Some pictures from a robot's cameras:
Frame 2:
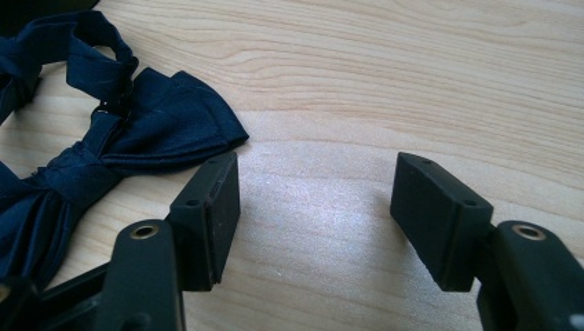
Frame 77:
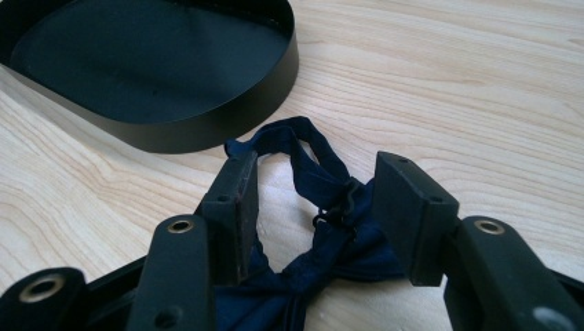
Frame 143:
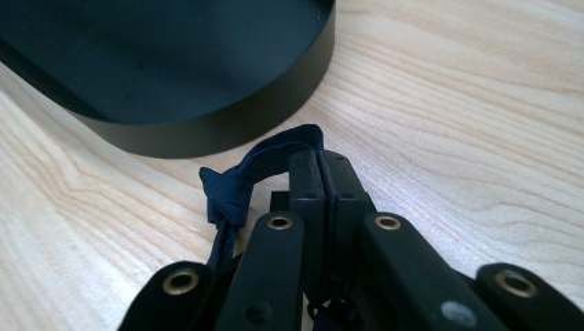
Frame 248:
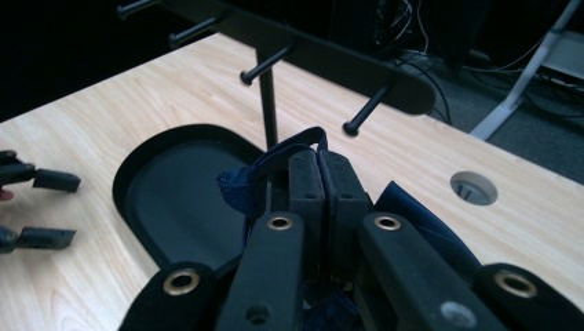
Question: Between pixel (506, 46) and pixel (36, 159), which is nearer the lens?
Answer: Pretty sure it's pixel (36, 159).

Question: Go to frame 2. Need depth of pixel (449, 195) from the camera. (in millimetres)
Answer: I'd estimate 69 mm.

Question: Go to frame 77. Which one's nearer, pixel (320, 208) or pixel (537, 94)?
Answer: I'd say pixel (320, 208).

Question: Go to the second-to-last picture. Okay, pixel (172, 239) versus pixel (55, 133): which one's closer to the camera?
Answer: Pixel (172, 239) is in front.

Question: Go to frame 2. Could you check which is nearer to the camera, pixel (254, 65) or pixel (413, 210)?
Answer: The nearer one is pixel (413, 210).

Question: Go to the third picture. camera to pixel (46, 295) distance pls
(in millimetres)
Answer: The camera is 118 mm from pixel (46, 295).

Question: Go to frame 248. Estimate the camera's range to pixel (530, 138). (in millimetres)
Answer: Estimated at 1305 mm.

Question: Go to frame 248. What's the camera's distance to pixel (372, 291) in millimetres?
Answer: 71 mm, roughly.

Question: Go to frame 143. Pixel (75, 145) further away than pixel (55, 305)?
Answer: yes

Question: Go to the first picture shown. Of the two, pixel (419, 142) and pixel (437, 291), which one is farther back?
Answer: That's pixel (419, 142).

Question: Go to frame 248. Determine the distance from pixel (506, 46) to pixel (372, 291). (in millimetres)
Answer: Straight line: 2016 mm.

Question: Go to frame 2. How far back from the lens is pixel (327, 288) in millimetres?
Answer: Looks like 98 mm.

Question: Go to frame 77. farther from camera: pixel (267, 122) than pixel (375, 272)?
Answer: yes

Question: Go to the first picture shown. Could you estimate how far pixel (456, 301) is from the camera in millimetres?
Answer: Maybe 97 mm.

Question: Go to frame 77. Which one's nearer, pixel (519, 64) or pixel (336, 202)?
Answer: The closer one is pixel (336, 202).

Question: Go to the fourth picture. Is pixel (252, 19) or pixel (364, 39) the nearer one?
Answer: Going with pixel (252, 19).

